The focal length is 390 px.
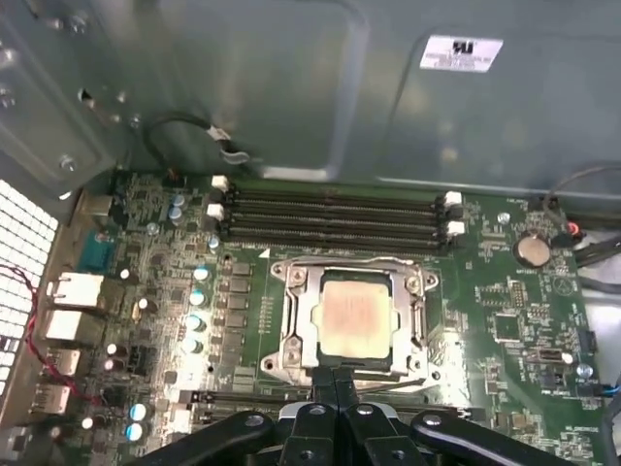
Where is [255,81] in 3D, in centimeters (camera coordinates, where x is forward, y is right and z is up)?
(18.6, -2.5, 7.6)

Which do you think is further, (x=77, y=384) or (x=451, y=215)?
(x=451, y=215)

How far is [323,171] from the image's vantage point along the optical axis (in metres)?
0.26

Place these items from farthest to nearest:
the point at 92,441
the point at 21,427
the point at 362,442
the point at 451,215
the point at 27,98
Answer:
the point at 451,215
the point at 92,441
the point at 21,427
the point at 27,98
the point at 362,442

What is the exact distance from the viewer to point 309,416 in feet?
0.37

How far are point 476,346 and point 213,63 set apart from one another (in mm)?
207

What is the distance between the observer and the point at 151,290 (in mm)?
228

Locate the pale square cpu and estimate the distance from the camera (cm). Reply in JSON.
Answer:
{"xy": [356, 316], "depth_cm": 21.9}

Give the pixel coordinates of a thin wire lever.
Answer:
[340, 260]

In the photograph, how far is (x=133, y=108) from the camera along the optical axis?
7.98 inches

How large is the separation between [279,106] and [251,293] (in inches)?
4.25

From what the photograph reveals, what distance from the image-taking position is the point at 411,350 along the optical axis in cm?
21.7

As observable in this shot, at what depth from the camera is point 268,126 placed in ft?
0.71

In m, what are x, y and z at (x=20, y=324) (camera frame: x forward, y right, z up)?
(0.180, -0.136, -0.041)

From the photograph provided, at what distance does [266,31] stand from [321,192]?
11.5 centimetres

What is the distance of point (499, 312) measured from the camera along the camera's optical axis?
231mm

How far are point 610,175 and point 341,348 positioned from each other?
19.6cm

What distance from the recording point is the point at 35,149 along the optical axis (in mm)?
167

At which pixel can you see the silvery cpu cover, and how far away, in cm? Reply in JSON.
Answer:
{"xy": [296, 325], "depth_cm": 21.9}

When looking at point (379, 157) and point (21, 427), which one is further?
point (379, 157)
